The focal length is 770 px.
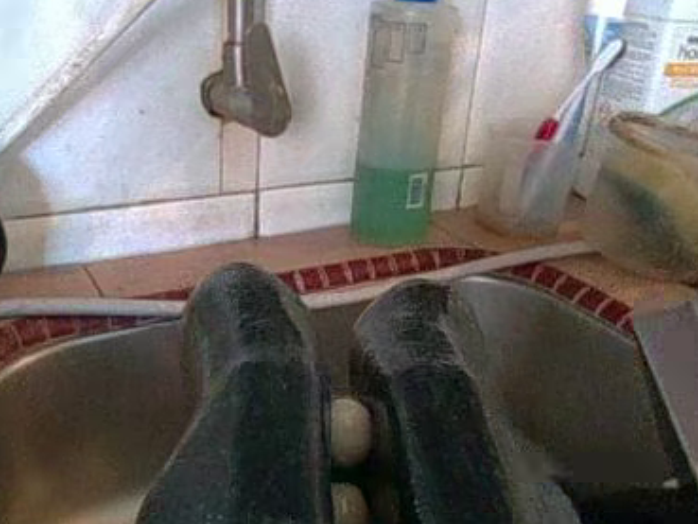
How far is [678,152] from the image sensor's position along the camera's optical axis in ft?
1.824

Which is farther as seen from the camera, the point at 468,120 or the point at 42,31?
the point at 468,120

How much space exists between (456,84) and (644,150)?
0.524 ft

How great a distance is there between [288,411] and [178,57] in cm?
47.6

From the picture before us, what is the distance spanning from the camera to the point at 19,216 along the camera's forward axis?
0.481 metres

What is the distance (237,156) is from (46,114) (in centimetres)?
14.0

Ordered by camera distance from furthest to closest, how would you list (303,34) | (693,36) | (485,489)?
(693,36)
(303,34)
(485,489)

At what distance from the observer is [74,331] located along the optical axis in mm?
437

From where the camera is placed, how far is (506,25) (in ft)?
2.127

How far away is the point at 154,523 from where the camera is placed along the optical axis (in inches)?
2.38

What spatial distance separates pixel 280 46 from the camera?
1.794 ft

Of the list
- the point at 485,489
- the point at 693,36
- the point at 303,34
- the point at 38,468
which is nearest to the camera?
the point at 485,489

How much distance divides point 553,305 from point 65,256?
0.345 m

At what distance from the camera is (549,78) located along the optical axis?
69.1 centimetres

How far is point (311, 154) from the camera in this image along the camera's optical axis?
591 mm

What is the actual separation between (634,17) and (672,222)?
177 mm

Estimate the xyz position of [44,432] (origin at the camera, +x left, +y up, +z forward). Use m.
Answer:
(0.175, -0.098, 0.418)

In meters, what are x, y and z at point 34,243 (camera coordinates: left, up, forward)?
(0.210, 0.012, 0.491)

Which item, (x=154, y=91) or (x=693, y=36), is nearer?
(x=154, y=91)

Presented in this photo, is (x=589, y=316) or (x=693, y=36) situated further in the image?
(x=693, y=36)

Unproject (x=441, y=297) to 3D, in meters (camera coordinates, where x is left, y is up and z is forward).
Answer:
(-0.011, -0.005, 0.099)

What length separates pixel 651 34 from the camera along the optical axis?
62.5 centimetres

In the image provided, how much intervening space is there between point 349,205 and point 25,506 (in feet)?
1.098
